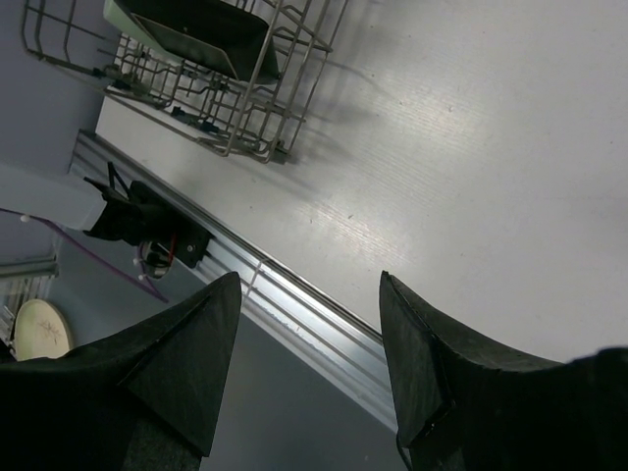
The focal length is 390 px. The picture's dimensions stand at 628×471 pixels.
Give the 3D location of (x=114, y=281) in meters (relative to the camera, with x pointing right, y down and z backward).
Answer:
(-0.399, 0.091, -0.736)

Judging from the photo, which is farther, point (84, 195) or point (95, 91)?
point (95, 91)

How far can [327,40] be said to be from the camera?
51.2cm

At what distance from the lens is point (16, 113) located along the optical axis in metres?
0.654

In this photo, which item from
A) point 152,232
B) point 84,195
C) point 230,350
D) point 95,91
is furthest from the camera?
point 95,91

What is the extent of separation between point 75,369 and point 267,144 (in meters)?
0.482

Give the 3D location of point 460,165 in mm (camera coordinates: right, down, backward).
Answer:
(160, -79, -442)

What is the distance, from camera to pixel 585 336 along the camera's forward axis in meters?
0.393

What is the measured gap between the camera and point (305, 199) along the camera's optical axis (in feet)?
1.765

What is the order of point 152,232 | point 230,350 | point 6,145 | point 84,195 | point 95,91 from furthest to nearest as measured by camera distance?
point 95,91
point 6,145
point 152,232
point 84,195
point 230,350

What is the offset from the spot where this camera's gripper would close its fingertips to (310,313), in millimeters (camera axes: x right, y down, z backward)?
(-10, 93, -391)

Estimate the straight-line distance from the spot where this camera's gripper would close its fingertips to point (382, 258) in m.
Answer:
0.351

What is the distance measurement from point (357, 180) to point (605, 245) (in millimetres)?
279

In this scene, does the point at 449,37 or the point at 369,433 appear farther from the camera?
the point at 369,433

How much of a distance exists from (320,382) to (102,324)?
0.489 m

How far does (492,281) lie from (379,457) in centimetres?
27.6

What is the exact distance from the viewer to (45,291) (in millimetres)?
850

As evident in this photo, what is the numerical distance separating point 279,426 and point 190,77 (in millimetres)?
544

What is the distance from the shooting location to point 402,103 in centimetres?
47.0

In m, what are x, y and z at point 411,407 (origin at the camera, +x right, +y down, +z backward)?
(0.022, 0.042, -0.092)

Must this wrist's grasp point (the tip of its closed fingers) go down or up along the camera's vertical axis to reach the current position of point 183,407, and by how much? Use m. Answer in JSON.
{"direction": "down", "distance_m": 0.022}

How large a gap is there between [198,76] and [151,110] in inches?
5.56

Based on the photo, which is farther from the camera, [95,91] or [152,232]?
[95,91]

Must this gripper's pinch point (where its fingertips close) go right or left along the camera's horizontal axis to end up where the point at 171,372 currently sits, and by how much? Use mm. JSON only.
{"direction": "left", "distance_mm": 27}

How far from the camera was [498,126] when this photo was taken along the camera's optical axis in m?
0.422

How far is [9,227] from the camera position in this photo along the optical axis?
73.6 centimetres

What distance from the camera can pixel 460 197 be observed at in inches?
17.45
